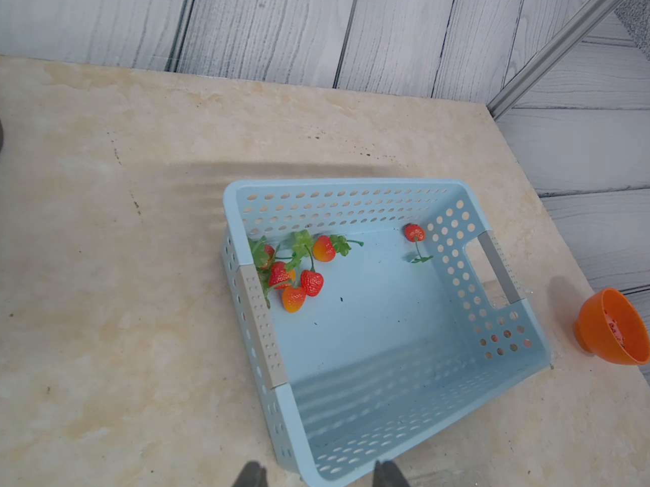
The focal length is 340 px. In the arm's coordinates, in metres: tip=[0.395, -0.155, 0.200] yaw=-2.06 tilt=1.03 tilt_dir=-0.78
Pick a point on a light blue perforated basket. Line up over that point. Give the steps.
Light blue perforated basket: pixel (395, 352)
Going straight down, the gripper lands at: (196, 468)
Gap right in the picture ≈ 0.186 m
Gap up in the picture ≈ 0.099 m
Picture right, in the arm's axes = (cos(yaw), sin(yaw)) = (cos(-2.06), sin(-2.06)) = (-0.470, -0.883)
Picture up, in the arm's axes = (-sin(yaw), cos(yaw)) = (0.883, -0.470)
Move = gap right × picture right + gap up × picture up = 0.186 × (-0.470, -0.883) + 0.099 × (0.883, -0.470) = (0.000, -0.211) m
New position = tip + move = (0.395, -0.155) + (0.000, -0.211) = (0.395, -0.366) m
Length of the move = √(0.000² + (-0.211)²) = 0.211 m
Already lined up (within 0.02 m)? 0.211 ≥ 0.02, so no
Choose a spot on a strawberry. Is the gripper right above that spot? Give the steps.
Strawberry: pixel (311, 279)
Going straight down, the gripper lands at: (196, 468)
Gap right in the picture ≈ 0.079 m
Gap up in the picture ≈ 0.147 m
Picture right, in the arm's axes = (cos(yaw), sin(yaw)) = (cos(-2.06), sin(-2.06)) = (-0.470, -0.883)
Picture up, in the arm's axes = (-sin(yaw), cos(yaw)) = (0.883, -0.470)
Move = gap right × picture right + gap up × picture up = 0.079 × (-0.470, -0.883) + 0.147 × (0.883, -0.470) = (0.093, -0.139) m
New position = tip + move = (0.395, -0.155) + (0.093, -0.139) = (0.488, -0.294) m
Length of the move = √(0.093² + (-0.139)²) = 0.167 m
Lined up (within 0.02 m)? 0.167 ≥ 0.02, so no
